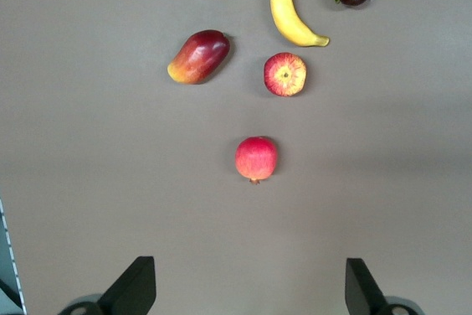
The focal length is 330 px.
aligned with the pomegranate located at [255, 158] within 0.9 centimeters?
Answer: no
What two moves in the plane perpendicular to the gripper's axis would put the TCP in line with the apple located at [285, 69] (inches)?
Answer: right by 1.4 inches, then up by 6.5 inches
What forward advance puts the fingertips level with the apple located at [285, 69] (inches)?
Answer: 14.9 inches
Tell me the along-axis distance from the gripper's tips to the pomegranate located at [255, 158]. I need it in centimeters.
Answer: 40.5 centimeters
